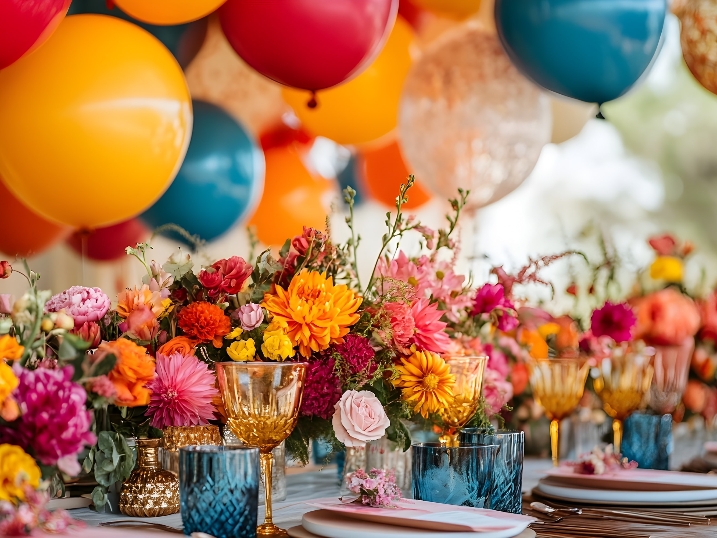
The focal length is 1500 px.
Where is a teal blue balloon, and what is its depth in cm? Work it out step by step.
Position in the image: (211, 179)
Endpoints: (182, 241), (239, 123)
Apparent size = √((239 − 182)² + (241 − 123)²) = 131 px
True size ≈ 23.6 cm
Distance = focal length × true size ÷ apparent size = 1500 × 23.6 ÷ 131 = 270.2 cm
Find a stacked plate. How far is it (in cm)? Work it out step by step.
Position in the image: (411, 532)
Endpoints: (290, 530), (533, 536)
Apparent size = √((533 − 290)² + (536 − 530)²) = 243 px
True size ≈ 25.9 cm
Distance = focal length × true size ÷ apparent size = 1500 × 25.9 ÷ 243 = 159.9 cm
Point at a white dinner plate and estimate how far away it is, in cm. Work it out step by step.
Position in the image: (392, 531)
Endpoints: (301, 525), (522, 531)
Apparent size = √((522 − 301)² + (531 − 525)²) = 221 px
True size ≈ 23.4 cm
Distance = focal length × true size ÷ apparent size = 1500 × 23.4 ÷ 221 = 158.8 cm
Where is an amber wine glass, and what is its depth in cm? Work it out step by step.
Position in the image: (263, 413)
Endpoints: (259, 362), (271, 535)
Apparent size = √((271 − 259)² + (535 − 362)²) = 173 px
True size ≈ 19.4 cm
Distance = focal length × true size ÷ apparent size = 1500 × 19.4 ÷ 173 = 168.2 cm
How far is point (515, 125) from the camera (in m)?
2.83
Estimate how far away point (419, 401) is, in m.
1.85
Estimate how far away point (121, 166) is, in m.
2.29
